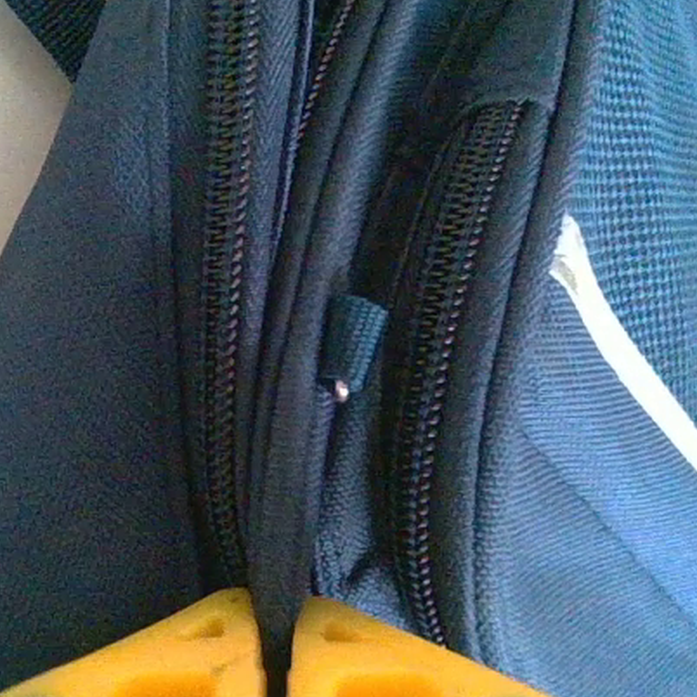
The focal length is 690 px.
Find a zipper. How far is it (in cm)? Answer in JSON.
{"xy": [455, 240], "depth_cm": 9.2}
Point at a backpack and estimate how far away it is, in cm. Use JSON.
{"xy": [358, 319], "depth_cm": 9.0}
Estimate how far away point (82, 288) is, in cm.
9.7
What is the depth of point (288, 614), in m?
0.084
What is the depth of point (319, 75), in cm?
9.3
